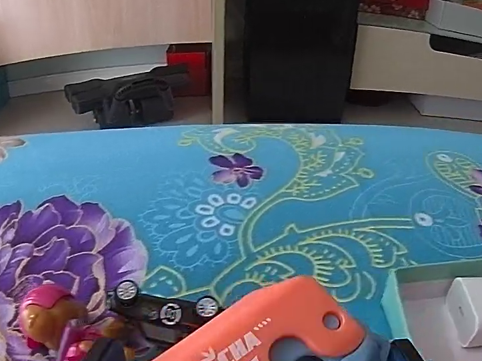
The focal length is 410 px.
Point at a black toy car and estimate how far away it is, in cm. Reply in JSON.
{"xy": [165, 320], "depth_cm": 20.4}
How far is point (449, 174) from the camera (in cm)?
34.6
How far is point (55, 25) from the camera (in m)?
1.15
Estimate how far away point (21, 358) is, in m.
0.20
